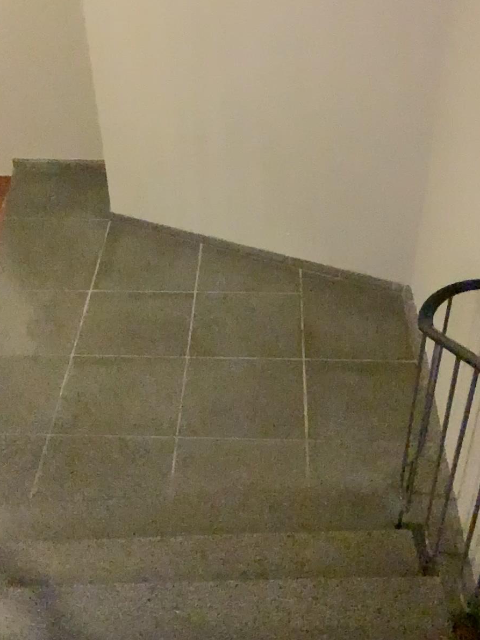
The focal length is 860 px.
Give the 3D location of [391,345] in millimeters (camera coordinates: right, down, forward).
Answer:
(766, 127, 4352)

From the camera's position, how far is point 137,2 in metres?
4.31

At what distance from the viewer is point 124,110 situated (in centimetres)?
475

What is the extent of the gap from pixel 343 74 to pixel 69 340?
6.23 ft

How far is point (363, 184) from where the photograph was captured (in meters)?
4.37

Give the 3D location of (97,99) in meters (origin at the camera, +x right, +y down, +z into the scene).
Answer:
(-0.80, -1.23, 4.76)

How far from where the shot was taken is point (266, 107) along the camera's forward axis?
4.34m

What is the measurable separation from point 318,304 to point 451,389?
4.90 ft

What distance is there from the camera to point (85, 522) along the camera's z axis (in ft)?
10.8

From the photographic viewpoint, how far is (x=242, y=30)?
4167 millimetres

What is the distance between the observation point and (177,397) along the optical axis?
4.06m

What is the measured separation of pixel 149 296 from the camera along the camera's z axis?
15.4 ft

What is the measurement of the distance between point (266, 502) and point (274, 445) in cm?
39

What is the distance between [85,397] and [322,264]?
156 centimetres

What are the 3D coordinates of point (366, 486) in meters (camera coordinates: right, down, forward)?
(0.52, 0.68, 3.52)

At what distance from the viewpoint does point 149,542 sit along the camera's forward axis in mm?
3105
